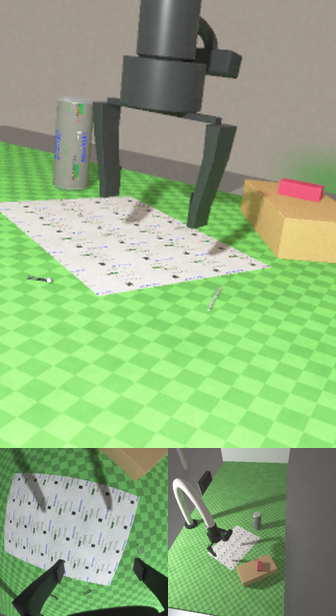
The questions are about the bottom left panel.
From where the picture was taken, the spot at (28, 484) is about 184 mm away.
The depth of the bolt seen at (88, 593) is 216 mm.
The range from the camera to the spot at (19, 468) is 178 mm.
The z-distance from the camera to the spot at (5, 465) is 178 mm.
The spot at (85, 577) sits 211 mm from the camera.
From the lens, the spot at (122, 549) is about 192 mm away.
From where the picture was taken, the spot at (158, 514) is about 172 mm away.
